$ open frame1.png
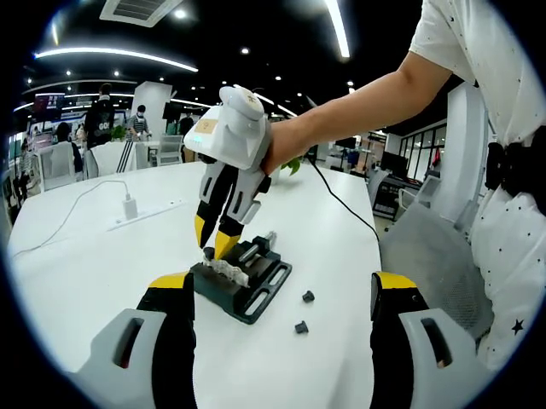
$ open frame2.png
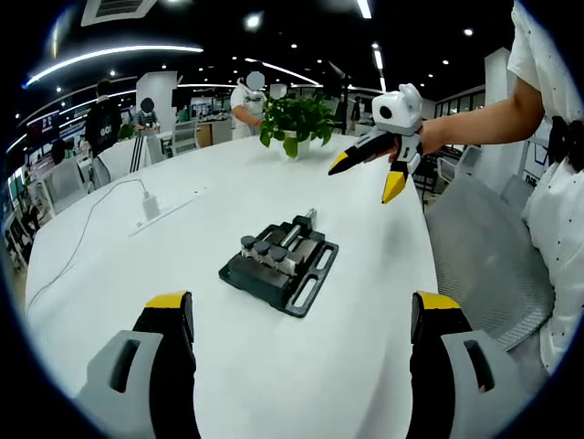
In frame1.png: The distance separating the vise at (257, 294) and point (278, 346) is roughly 0.093m.
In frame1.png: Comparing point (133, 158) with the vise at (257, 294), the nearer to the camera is the vise at (257, 294).
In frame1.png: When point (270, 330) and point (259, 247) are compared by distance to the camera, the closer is point (270, 330).
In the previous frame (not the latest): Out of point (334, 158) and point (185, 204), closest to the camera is point (185, 204).
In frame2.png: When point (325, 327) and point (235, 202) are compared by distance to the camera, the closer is point (325, 327).
